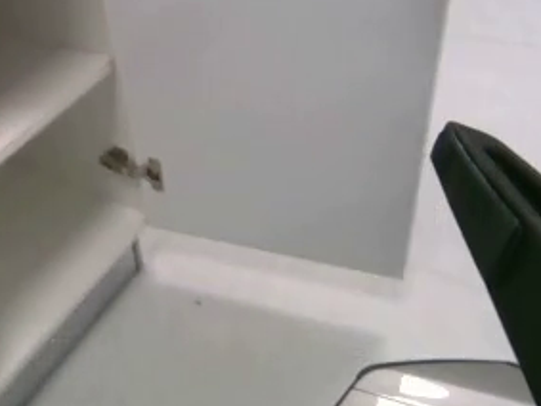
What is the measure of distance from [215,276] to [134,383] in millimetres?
229

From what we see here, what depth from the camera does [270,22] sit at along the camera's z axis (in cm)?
70.9

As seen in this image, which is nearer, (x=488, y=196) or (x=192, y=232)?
(x=488, y=196)

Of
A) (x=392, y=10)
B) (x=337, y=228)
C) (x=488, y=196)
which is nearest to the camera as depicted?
(x=488, y=196)

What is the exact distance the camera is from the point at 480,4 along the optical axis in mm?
1667

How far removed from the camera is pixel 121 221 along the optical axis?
966 millimetres

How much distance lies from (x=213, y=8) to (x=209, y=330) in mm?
490

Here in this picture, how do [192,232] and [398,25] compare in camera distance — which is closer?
[398,25]

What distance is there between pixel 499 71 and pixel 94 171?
3.086 feet

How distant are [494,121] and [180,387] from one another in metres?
0.820

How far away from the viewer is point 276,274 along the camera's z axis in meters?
1.048

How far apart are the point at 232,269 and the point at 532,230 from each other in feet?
3.133

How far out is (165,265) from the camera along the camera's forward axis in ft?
3.457

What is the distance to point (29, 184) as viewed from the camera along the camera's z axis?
39.37 inches

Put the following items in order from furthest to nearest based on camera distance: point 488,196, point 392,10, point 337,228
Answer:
point 337,228
point 392,10
point 488,196

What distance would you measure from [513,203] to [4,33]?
891 millimetres

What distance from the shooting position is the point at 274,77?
75.3 cm

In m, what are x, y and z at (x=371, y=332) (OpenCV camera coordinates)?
(0.146, 0.193, 0.976)

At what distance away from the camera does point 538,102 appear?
1.359 metres

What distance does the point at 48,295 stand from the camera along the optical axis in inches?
33.71

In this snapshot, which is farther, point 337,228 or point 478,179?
point 337,228

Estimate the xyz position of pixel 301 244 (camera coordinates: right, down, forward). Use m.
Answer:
(0.041, 0.059, 0.919)

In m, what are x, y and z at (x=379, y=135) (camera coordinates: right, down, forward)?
(0.125, -0.080, 0.769)
